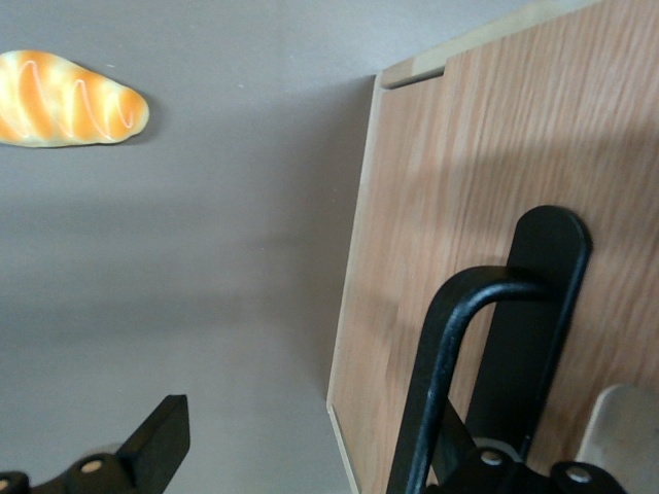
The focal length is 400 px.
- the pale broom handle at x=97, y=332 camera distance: Not in the image
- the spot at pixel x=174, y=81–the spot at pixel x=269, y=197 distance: 4.6 inches
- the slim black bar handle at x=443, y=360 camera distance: 4.8 inches
